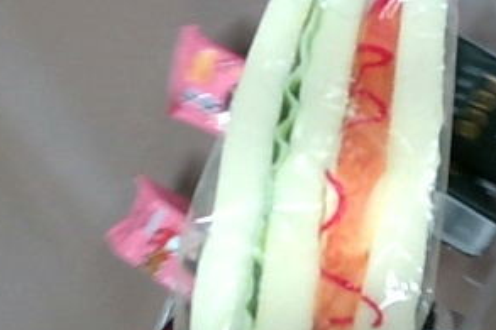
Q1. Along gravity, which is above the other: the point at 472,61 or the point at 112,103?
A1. the point at 472,61

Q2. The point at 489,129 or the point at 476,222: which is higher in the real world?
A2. the point at 476,222

